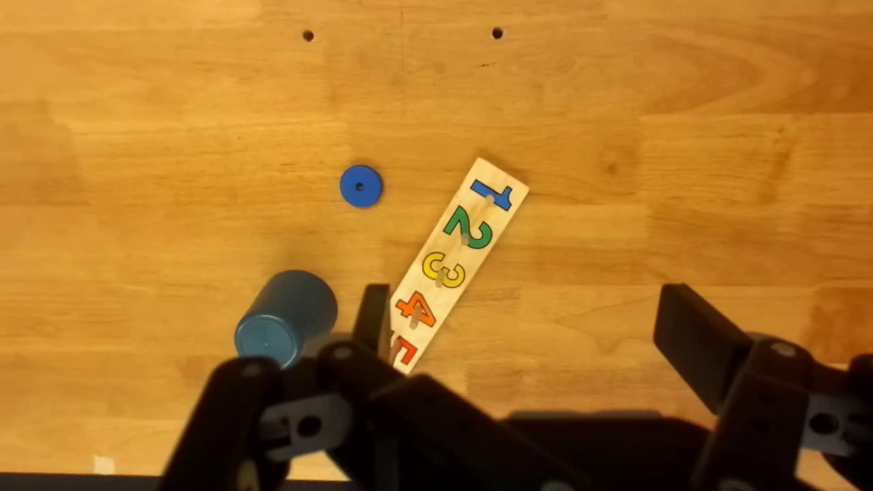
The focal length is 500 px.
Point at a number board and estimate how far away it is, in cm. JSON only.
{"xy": [489, 196], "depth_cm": 45.0}
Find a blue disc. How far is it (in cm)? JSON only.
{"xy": [359, 181], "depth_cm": 46.0}
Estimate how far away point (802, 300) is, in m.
0.460
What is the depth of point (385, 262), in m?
0.481
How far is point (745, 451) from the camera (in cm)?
7.7
